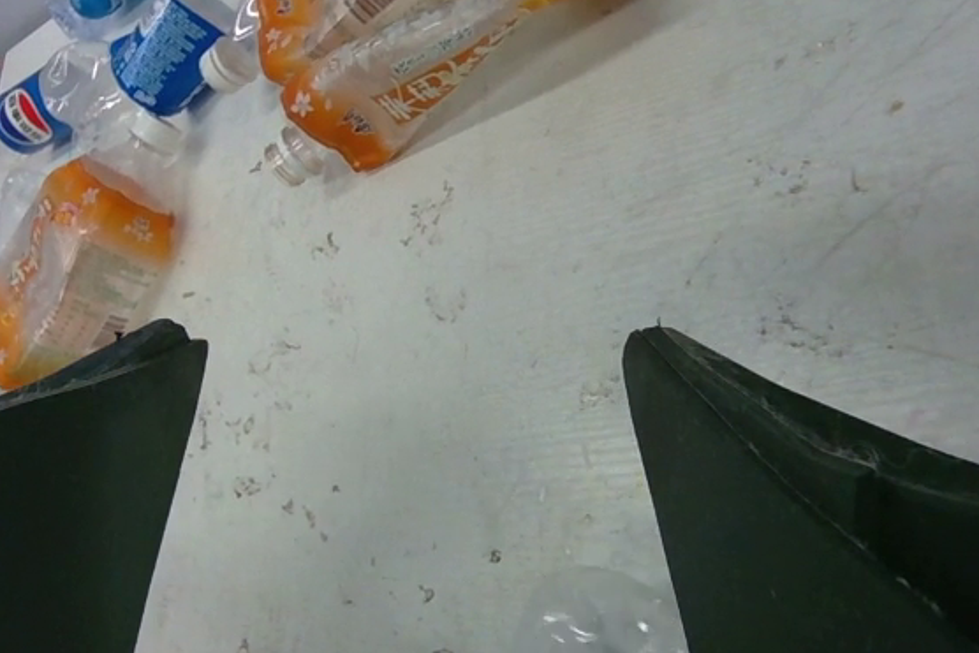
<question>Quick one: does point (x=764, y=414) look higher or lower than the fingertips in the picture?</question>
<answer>lower</answer>
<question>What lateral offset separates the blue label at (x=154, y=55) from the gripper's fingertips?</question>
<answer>17.3 cm left</answer>
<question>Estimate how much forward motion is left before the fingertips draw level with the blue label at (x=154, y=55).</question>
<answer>33.2 cm</answer>
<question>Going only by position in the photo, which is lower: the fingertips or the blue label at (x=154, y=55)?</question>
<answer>the fingertips</answer>
